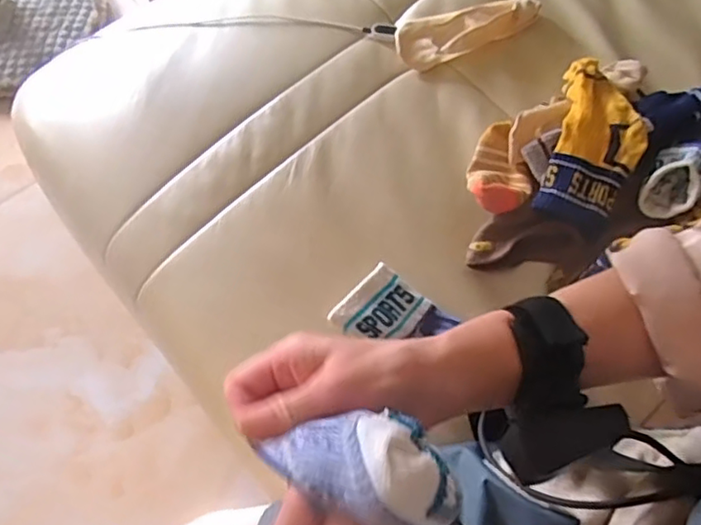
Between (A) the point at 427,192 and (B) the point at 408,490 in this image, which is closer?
(B) the point at 408,490

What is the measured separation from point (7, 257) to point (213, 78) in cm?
58.3

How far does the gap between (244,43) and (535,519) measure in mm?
512

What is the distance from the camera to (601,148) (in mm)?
509

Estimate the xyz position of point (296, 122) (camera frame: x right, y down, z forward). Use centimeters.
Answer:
(-5.2, -13.8, 59.6)

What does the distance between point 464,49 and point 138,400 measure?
0.66 m

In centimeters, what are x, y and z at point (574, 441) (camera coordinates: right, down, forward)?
(12.3, 9.8, 33.7)

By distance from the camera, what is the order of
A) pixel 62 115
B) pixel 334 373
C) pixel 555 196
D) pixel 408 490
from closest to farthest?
pixel 408 490
pixel 334 373
pixel 555 196
pixel 62 115

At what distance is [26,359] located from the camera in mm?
960

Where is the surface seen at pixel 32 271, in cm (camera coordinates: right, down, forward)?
(-49.7, 1.2, 99.5)

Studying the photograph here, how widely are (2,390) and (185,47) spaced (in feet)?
1.99

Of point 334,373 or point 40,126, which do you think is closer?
point 334,373

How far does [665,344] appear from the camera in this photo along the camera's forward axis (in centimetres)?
33.1

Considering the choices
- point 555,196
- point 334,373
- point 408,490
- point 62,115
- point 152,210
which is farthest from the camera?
point 62,115

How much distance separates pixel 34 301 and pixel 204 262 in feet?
1.85

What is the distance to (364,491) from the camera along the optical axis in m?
0.25

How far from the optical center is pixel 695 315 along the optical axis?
329 millimetres

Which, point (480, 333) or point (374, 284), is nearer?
point (480, 333)

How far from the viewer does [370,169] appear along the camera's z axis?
57.7cm

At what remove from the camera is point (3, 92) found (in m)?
1.10

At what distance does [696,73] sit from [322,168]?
0.42 m

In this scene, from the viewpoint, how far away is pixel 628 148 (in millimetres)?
506

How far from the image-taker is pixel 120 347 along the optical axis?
94.5 centimetres
